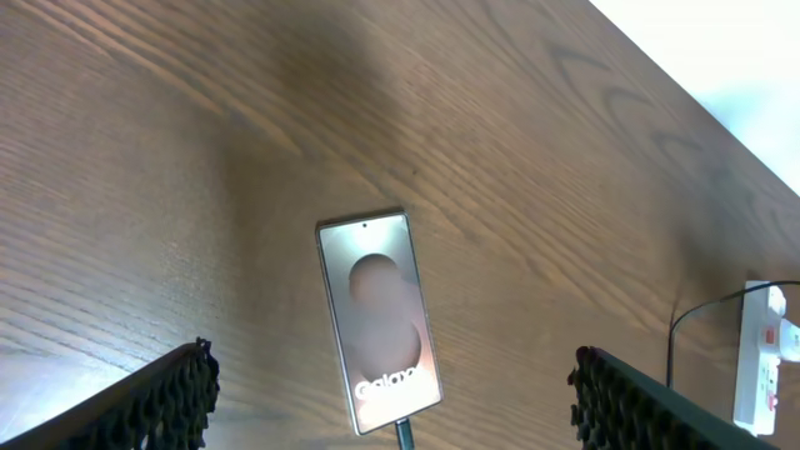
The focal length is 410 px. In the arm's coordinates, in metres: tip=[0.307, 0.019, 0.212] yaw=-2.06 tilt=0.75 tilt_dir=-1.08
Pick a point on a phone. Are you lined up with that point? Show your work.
Phone: pixel (381, 326)
Going straight down, the gripper lands at: (256, 311)
Gap right in the image ~ 0.095 m
Gap up in the image ~ -0.013 m
Image right, in the arm's axes = (cos(yaw), sin(yaw)) = (cos(-2.06), sin(-2.06)) = (-0.470, -0.883)
Image up, in the arm's axes = (-sin(yaw), cos(yaw)) = (0.883, -0.470)
Move = gap right * image right + gap up * image up = 0.095 * (-0.470, -0.883) + (-0.013) * (0.883, -0.470) = (-0.056, -0.078) m
Goal = tip + move = (0.307, 0.019) + (-0.056, -0.078) = (0.251, -0.059) m
Distance to move = sqrt((-0.056)**2 + (-0.078)**2) = 0.096 m
Lined up (within 0.02 m)? 0.096 >= 0.02, so no
